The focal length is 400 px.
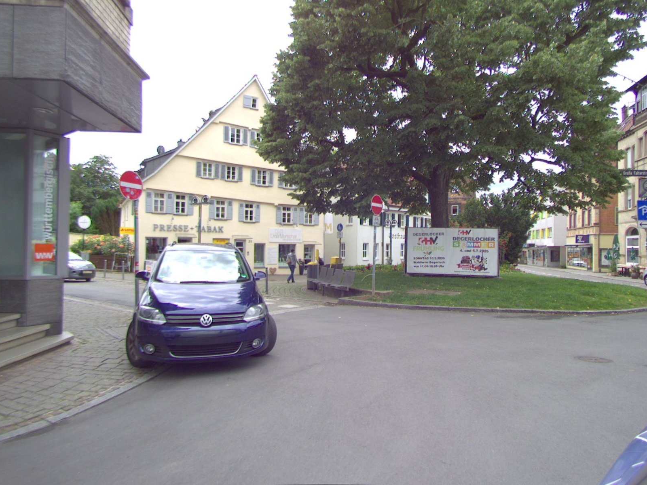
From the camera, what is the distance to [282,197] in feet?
94.8

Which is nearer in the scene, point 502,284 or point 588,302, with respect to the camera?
point 588,302

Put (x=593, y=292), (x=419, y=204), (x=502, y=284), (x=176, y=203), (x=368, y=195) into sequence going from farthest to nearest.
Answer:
(x=176, y=203), (x=419, y=204), (x=368, y=195), (x=502, y=284), (x=593, y=292)

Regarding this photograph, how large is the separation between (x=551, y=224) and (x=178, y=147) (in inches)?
2225

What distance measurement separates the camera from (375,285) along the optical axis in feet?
43.8

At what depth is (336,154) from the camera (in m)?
14.7

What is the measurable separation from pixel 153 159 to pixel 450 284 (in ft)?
75.7

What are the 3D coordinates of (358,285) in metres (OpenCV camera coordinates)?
(1.16, 1.38, 13.27)

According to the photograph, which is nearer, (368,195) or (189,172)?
(368,195)

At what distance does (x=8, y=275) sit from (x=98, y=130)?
7.91 feet

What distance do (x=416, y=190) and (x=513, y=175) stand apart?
20.4ft

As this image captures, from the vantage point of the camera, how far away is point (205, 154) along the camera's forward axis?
2596 cm

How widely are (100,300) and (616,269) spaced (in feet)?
124

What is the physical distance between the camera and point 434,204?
16596 millimetres

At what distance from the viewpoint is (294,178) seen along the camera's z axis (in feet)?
49.3

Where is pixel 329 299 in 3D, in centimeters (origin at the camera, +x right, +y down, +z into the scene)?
(20, 166, 1216)

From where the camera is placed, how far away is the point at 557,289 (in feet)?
37.6

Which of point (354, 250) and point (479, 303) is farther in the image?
point (354, 250)

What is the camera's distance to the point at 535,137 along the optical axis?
36.8 ft

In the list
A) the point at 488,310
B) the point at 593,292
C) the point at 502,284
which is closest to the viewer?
the point at 488,310

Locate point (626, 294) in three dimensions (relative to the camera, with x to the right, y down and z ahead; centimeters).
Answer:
(838, 138, 1104)

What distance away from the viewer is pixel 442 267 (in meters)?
15.6

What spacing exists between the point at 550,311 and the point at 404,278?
5.71 metres
